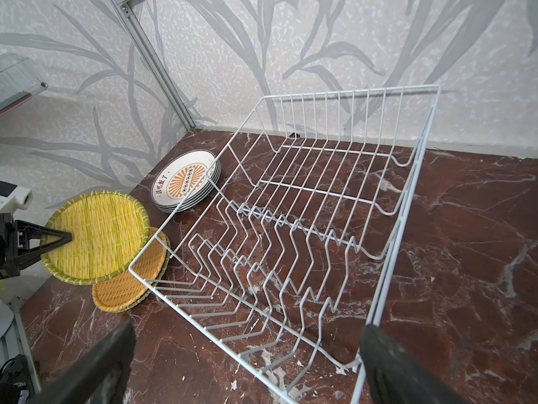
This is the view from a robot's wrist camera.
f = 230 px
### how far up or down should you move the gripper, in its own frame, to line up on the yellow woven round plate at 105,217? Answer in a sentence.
It's 13.6 cm down.

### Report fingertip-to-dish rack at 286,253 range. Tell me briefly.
Approximately 31.8 cm.

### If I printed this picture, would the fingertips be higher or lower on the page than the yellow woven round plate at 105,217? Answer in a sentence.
In the picture, the fingertips appear lower than the yellow woven round plate at 105,217.

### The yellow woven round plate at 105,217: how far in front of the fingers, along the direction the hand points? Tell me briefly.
About 32.5 cm along the axis.

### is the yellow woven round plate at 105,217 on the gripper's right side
no

